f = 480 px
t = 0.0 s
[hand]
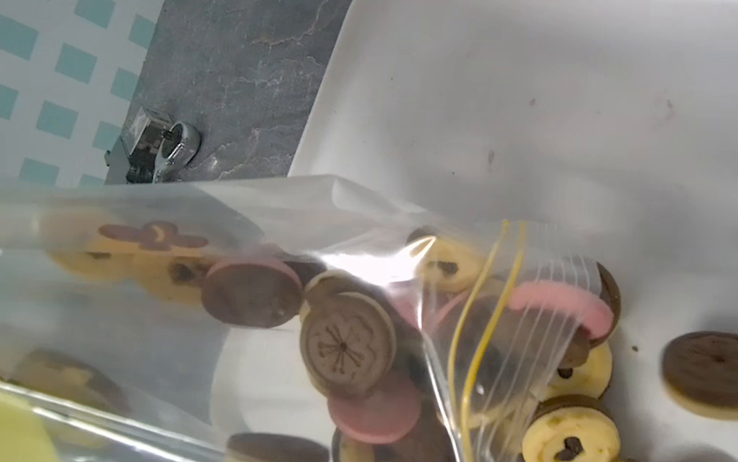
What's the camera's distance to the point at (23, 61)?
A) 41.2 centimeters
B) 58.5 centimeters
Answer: B
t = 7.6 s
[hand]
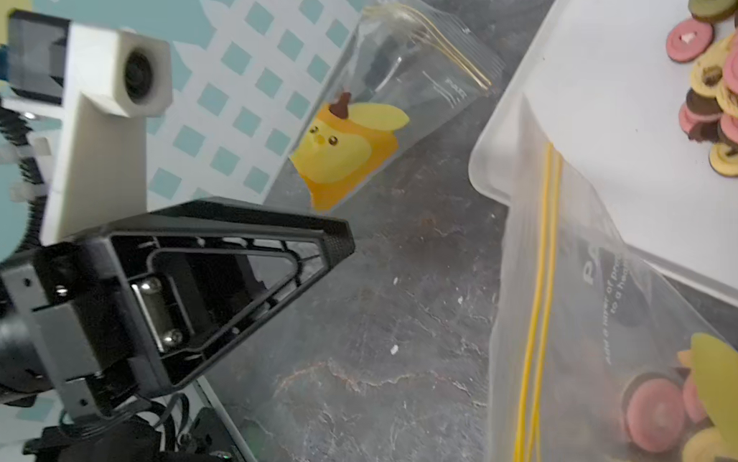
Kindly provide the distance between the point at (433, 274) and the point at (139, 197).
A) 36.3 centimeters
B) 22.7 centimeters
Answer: B
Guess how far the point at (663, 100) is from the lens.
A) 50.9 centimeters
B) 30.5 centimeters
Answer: B
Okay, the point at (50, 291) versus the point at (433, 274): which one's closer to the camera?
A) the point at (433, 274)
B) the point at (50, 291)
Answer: B
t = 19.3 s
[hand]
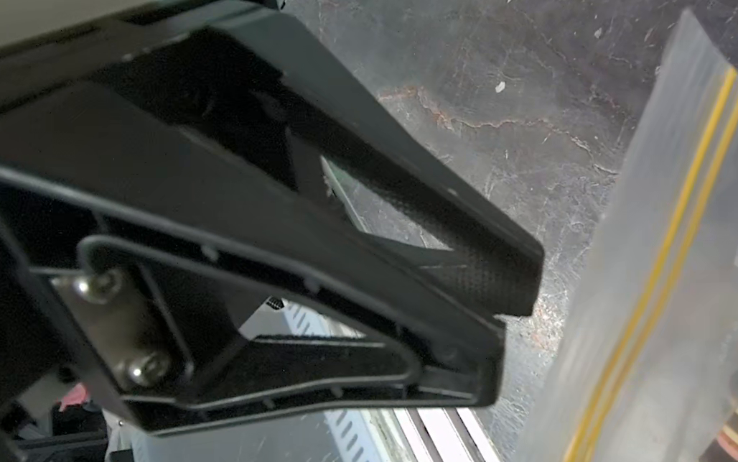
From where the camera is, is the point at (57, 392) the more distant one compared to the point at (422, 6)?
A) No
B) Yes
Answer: A
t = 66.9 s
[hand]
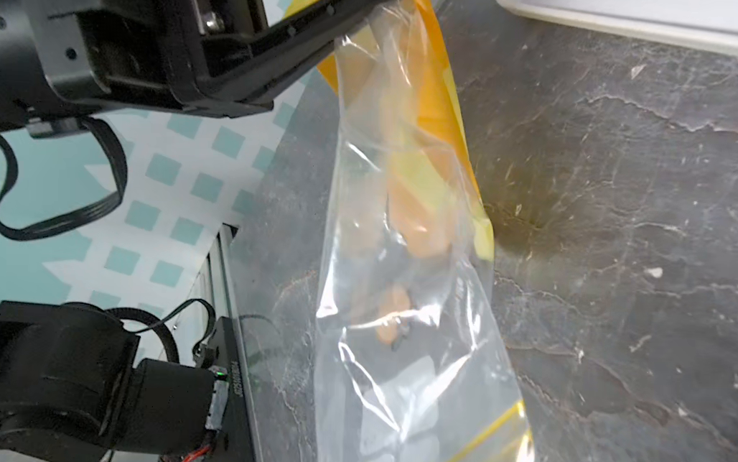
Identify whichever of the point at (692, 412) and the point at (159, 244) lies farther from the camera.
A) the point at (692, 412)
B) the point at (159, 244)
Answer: B
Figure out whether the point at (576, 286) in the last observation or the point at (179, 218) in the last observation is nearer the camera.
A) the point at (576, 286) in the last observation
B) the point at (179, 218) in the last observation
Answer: A
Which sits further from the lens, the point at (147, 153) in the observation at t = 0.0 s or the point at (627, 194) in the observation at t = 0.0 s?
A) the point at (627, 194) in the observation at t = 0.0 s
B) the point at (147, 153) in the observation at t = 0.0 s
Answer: B
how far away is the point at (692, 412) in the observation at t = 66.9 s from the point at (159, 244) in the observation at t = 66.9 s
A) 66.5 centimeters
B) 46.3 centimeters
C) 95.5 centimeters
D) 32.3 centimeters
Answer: A
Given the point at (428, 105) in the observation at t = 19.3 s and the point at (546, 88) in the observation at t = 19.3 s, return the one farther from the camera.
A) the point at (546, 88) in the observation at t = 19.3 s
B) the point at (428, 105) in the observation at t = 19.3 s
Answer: B
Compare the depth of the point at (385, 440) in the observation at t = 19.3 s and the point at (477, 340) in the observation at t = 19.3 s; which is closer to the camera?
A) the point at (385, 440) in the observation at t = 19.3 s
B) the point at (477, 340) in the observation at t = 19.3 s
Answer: B
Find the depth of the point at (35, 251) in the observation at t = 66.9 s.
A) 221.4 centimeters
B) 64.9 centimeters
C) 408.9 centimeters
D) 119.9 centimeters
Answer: B
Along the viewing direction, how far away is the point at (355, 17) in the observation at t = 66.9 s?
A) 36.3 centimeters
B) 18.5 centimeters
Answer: B
